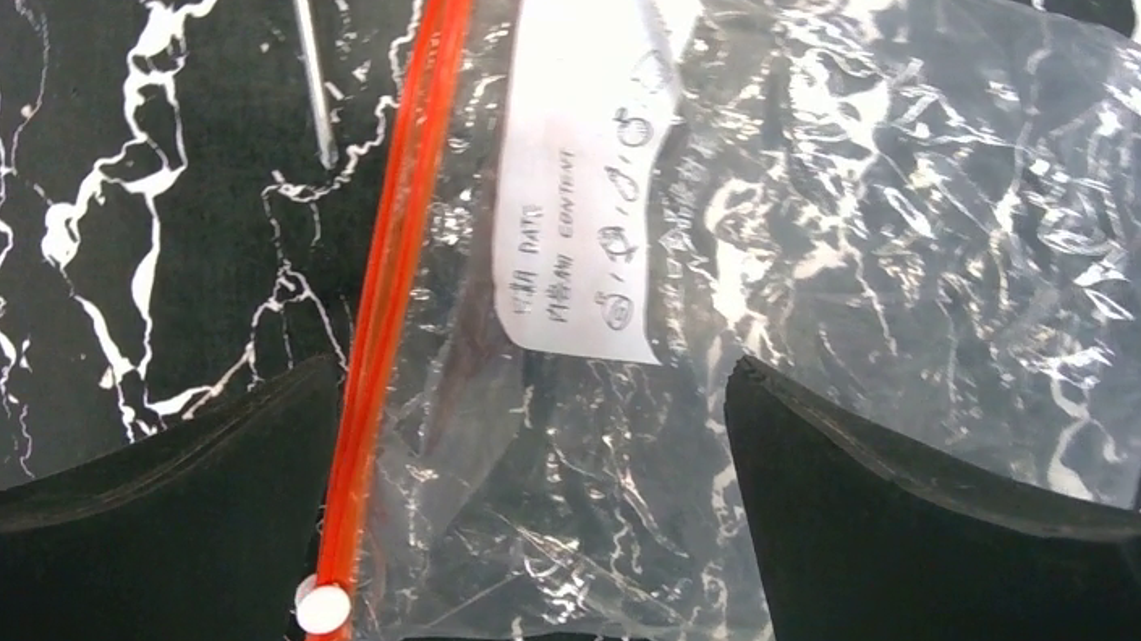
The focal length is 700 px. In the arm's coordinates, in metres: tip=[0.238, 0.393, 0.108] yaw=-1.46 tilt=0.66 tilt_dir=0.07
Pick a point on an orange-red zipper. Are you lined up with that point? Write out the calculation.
Orange-red zipper: at (429, 81)
Going straight down, the gripper lands at: (524, 326)
Offset right in the picture ≈ -0.027 m
Offset up in the picture ≈ 0.065 m
Picture right, in the arm's axes = (cos(yaw), sin(yaw)) = (cos(-1.46), sin(-1.46)) = (0.111, -0.994)
Picture up, in the arm's axes = (-sin(yaw), cos(yaw)) = (0.994, 0.111)
Move = offset right * picture right + offset up * picture up = -0.027 * (0.111, -0.994) + 0.065 * (0.994, 0.111) = (0.062, 0.034) m
Goal = tip + move = (0.238, 0.393) + (0.062, 0.034) = (0.300, 0.427) m
Distance to move = sqrt(0.062^2 + 0.034^2) = 0.071 m
Lined up (within 0.02 m)? 0.071 >= 0.02, so no
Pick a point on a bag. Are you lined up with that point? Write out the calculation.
Bag: at (826, 167)
Going straight down, the gripper lands at: (524, 326)
Offset right in the picture ≈ 0.103 m
Offset up in the picture ≈ 0.039 m
Picture right, in the arm's axes = (cos(yaw), sin(yaw)) = (cos(-1.46), sin(-1.46)) = (0.111, -0.994)
Picture up, in the arm's axes = (-sin(yaw), cos(yaw)) = (0.994, 0.111)
Move = offset right * picture right + offset up * picture up = 0.103 * (0.111, -0.994) + 0.039 * (0.994, 0.111) = (0.050, -0.098) m
Goal = tip + move = (0.238, 0.393) + (0.050, -0.098) = (0.288, 0.295) m
Distance to move = sqrt(0.050^2 + (-0.098)^2) = 0.110 m
Lined up (within 0.02 m)? 0.110 >= 0.02, so no
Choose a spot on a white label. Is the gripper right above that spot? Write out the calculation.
White label: at (610, 5)
Going straight down, the gripper lands at: (524, 326)
Offset right in the picture ≈ 0.023 m
Offset up in the picture ≈ 0.083 m
Picture right, in the arm's axes = (cos(yaw), sin(yaw)) = (cos(-1.46), sin(-1.46)) = (0.111, -0.994)
Picture up, in the arm's axes = (-sin(yaw), cos(yaw)) = (0.994, 0.111)
Move = offset right * picture right + offset up * picture up = 0.023 * (0.111, -0.994) + 0.083 * (0.994, 0.111) = (0.085, -0.014) m
Goal = tip + move = (0.238, 0.393) + (0.085, -0.014) = (0.323, 0.379) m
Distance to move = sqrt(0.085^2 + (-0.014)^2) = 0.086 m
Lined up (within 0.02 m)? 0.086 >= 0.02, so no
